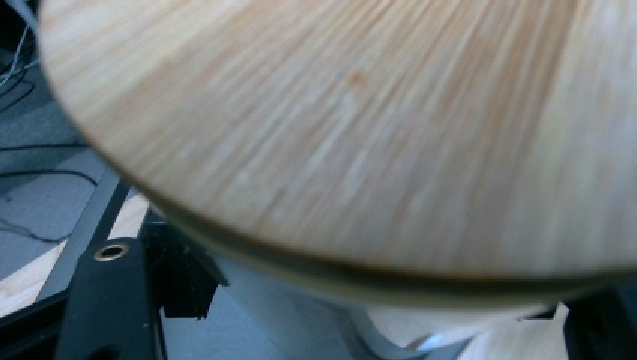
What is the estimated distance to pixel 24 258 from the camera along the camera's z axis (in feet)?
3.548

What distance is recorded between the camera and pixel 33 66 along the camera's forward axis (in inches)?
64.86

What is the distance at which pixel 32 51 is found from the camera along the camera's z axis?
5.470 feet

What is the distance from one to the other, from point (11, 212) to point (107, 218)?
141.9 cm

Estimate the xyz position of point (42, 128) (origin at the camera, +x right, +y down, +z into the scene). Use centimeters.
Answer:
(-120.0, -22.7, 140.6)

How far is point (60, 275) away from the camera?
0.505 feet

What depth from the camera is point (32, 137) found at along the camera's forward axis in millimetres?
1377

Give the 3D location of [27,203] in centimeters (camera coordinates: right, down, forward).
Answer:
(-108.0, 8.5, 120.0)

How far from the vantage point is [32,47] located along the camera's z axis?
65.54 inches

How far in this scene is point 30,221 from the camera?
3.804ft

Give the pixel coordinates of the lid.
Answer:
[361,128]

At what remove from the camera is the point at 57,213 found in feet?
3.867

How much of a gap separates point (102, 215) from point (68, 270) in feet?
0.105
